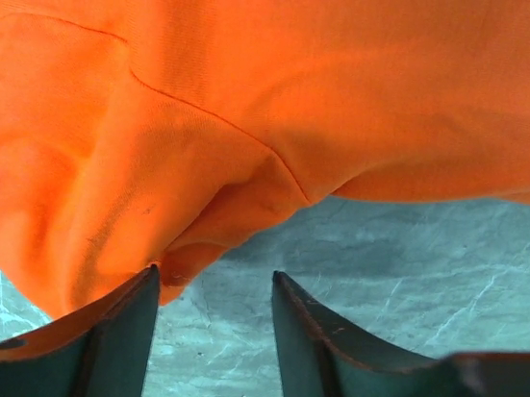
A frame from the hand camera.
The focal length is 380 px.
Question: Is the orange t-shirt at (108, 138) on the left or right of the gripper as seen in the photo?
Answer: Left

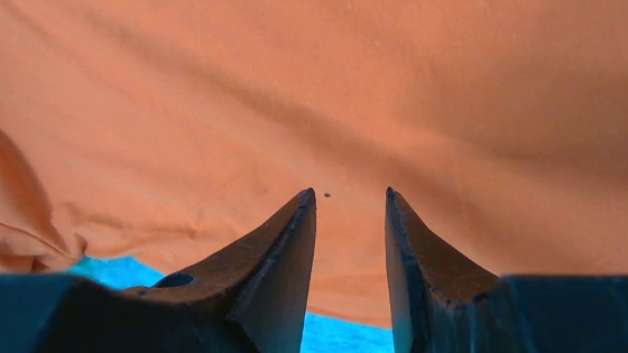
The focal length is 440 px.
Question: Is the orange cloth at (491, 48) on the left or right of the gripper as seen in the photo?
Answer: Right

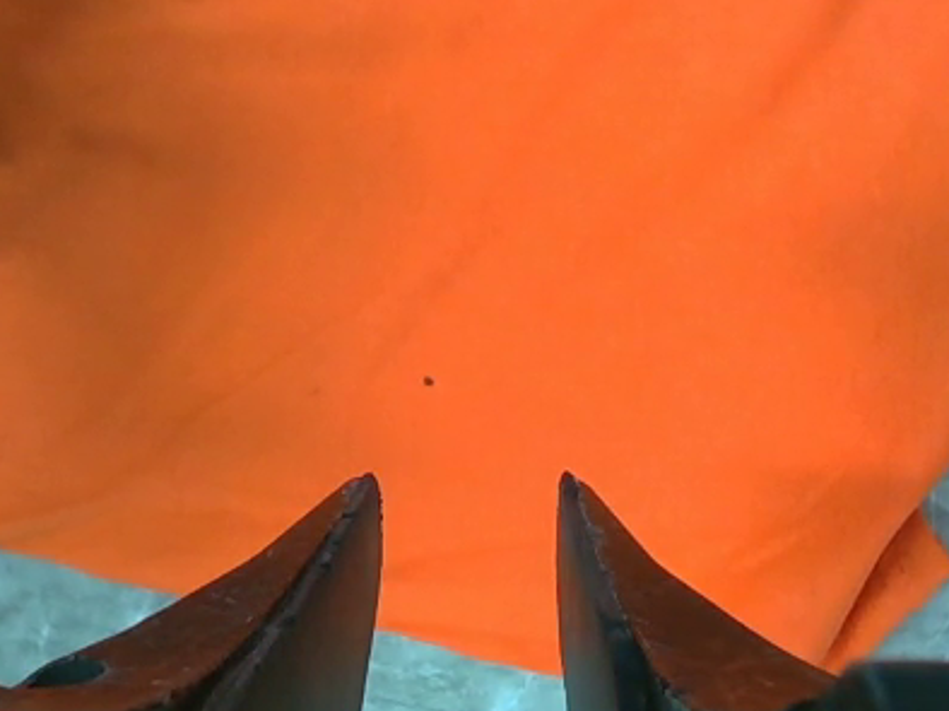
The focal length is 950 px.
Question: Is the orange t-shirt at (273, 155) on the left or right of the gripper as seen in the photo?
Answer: Left

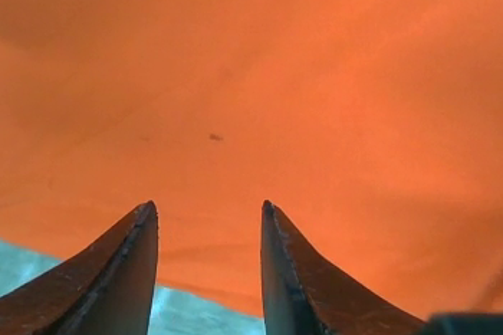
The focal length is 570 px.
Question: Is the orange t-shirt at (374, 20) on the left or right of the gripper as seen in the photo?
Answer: Right

